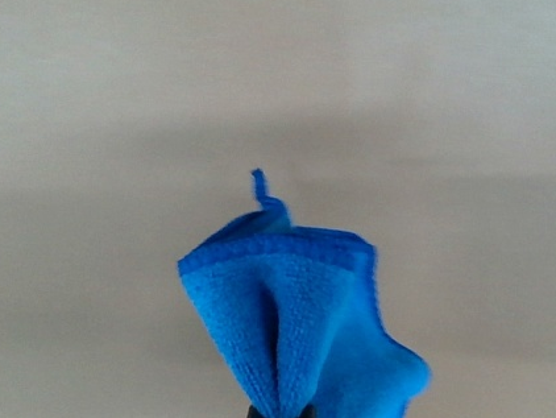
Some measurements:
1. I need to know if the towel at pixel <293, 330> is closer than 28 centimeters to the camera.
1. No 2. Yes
2.
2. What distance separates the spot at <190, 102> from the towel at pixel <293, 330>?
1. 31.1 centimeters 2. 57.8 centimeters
1.
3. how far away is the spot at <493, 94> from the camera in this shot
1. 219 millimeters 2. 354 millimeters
2.
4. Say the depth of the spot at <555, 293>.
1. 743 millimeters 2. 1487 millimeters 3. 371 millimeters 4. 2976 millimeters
3.
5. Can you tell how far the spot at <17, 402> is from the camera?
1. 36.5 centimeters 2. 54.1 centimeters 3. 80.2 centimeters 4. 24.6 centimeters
2.
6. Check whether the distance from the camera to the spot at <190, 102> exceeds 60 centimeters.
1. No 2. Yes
1.
